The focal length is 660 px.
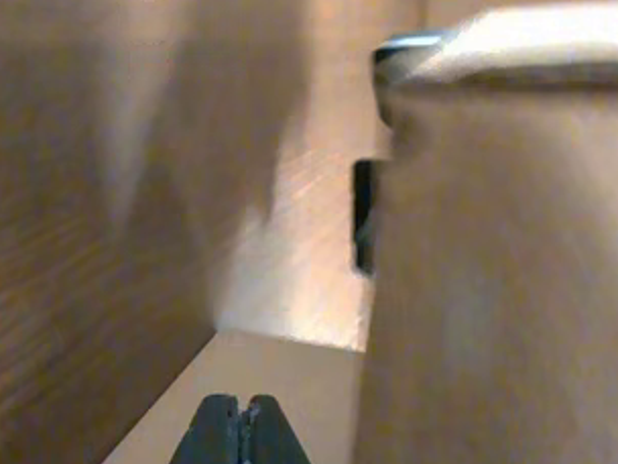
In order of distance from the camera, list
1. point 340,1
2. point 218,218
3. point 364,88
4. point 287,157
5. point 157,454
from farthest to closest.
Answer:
point 364,88, point 340,1, point 287,157, point 218,218, point 157,454

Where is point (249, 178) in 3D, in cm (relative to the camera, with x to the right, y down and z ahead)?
(-3.0, -2.7, 32.3)

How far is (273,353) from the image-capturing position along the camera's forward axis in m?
0.29

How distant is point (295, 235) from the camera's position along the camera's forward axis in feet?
1.31

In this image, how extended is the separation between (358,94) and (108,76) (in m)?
0.35

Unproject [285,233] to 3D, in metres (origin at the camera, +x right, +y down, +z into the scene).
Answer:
(-0.014, 0.000, 0.383)

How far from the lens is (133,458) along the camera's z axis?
225 mm

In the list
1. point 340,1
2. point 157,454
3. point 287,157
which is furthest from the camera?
point 340,1

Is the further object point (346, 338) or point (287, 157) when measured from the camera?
point (346, 338)

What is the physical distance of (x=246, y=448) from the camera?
7.7cm

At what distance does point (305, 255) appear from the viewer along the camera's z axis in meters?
0.43

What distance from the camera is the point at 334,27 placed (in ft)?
1.46

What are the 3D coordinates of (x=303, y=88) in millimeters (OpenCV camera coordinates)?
(-4, -86, 393)

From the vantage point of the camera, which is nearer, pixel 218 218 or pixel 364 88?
pixel 218 218

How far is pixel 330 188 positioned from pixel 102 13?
28.7 centimetres

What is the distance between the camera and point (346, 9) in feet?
1.54

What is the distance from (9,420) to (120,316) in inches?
2.20

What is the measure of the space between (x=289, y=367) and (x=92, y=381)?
0.297 ft

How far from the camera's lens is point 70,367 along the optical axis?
19.8 centimetres

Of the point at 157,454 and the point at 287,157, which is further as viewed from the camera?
the point at 287,157

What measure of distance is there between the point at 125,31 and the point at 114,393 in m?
0.12

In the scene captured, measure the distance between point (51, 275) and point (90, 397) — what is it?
0.156ft

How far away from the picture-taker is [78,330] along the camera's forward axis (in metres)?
0.20
